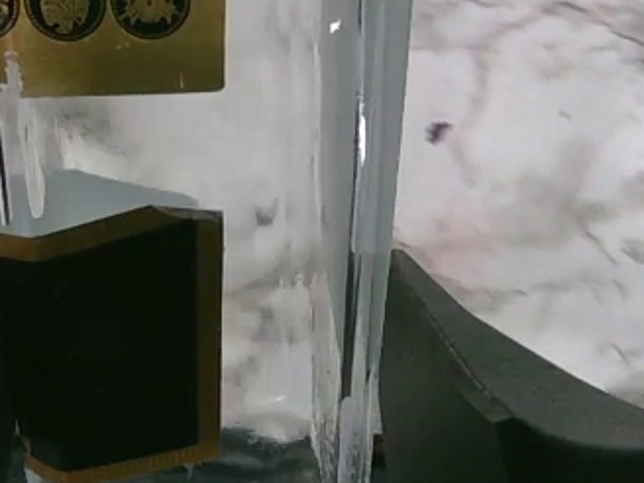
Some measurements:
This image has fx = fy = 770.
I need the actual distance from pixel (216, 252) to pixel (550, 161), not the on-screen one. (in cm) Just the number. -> 24.2
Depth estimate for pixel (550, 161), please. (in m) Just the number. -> 0.320
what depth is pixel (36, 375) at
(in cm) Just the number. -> 11.1
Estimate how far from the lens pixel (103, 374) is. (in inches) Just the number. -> 4.3
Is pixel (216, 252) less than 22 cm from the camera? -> Yep.
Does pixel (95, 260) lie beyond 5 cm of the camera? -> Yep.
